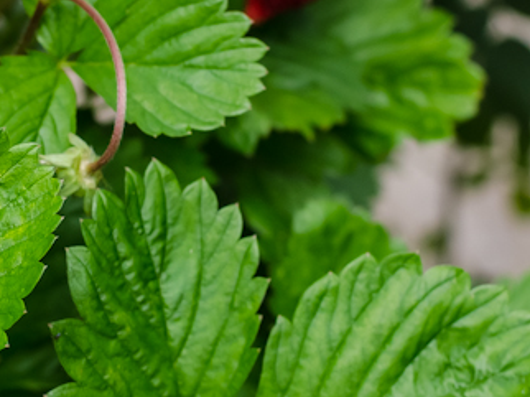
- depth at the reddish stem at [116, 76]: 218 mm.
